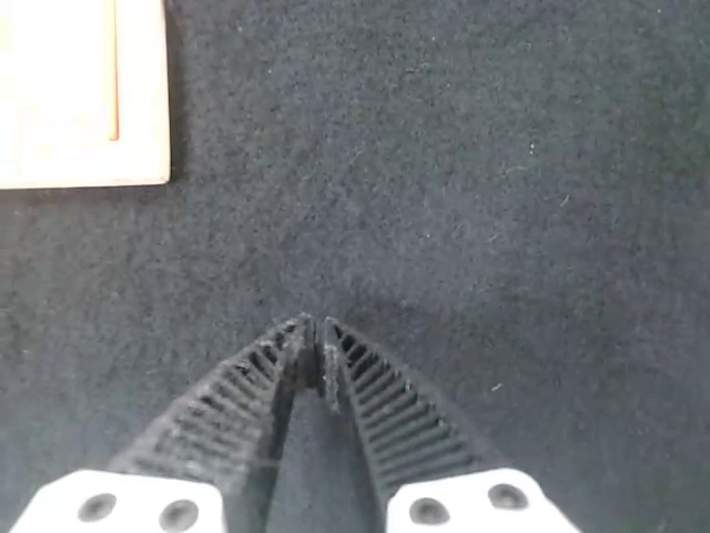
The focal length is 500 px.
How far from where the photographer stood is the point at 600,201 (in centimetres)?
14.3

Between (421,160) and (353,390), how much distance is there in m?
0.070

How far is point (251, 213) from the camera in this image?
0.137 meters

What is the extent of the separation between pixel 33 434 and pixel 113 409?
0.021 metres

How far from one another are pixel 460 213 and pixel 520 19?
5.8 centimetres

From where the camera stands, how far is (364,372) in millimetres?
105

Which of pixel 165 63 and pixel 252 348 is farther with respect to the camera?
pixel 165 63

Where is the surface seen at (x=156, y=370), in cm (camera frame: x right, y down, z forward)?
(-5.0, 2.9, 13.2)

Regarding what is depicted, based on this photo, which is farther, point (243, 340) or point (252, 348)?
point (243, 340)

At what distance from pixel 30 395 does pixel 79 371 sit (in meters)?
0.014

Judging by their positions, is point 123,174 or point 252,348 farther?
point 123,174

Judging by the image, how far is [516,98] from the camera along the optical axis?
143 millimetres

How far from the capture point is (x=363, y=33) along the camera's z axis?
5.61 inches

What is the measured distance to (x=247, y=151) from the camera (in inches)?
5.43

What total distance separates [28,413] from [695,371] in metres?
0.179

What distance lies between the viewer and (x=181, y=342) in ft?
0.436

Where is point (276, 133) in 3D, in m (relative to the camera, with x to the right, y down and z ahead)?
(-0.020, -0.034, 0.139)

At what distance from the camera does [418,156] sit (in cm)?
14.1

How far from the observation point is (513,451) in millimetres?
136

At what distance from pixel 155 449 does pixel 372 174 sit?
87 millimetres

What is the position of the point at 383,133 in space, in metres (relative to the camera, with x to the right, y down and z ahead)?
(0.010, -0.035, 0.141)
